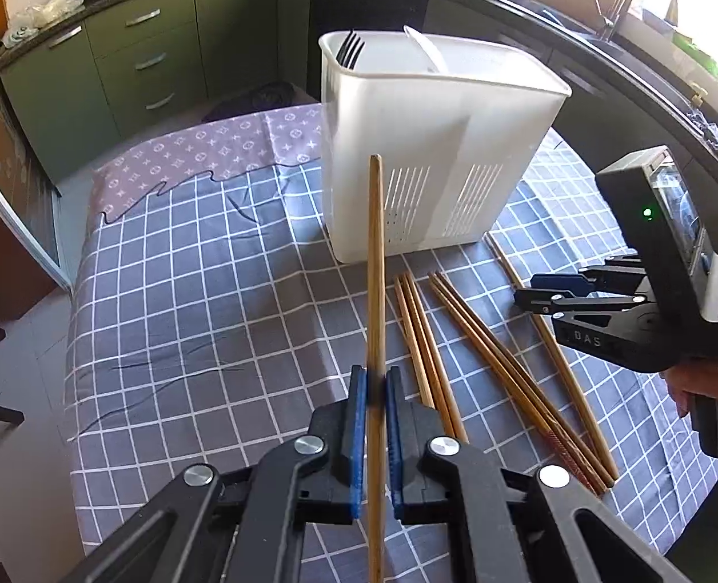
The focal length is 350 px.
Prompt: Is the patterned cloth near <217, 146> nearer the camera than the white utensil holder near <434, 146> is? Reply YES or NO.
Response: NO.

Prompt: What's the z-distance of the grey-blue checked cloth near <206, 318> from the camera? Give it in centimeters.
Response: I'd estimate 23.9cm.

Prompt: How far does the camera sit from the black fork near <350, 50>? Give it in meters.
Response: Approximately 0.139m.

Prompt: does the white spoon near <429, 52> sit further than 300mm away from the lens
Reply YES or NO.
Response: NO.

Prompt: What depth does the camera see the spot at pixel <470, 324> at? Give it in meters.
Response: The depth is 0.250m.

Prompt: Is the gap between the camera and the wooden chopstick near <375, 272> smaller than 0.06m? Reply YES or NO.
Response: NO.

